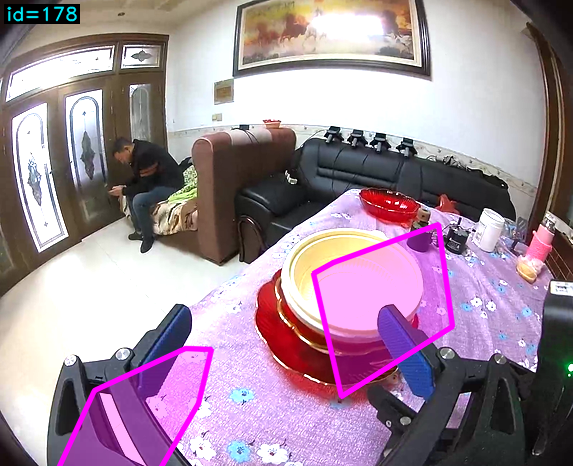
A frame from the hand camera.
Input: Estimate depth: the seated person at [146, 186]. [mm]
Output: ~1499 millimeters
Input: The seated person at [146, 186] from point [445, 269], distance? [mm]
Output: ~1918 millimeters
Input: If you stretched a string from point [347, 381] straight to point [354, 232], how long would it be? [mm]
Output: ~166 millimeters
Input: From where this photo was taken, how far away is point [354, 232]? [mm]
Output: ~253 millimeters
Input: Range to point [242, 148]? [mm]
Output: ~1261 millimeters
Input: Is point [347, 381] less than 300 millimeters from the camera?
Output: Yes
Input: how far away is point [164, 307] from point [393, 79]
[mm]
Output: ~2259 millimeters
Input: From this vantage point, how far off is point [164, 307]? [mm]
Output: ~1176 millimeters
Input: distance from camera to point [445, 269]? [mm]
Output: ~364 millimeters
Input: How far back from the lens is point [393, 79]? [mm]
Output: ~1169 millimeters
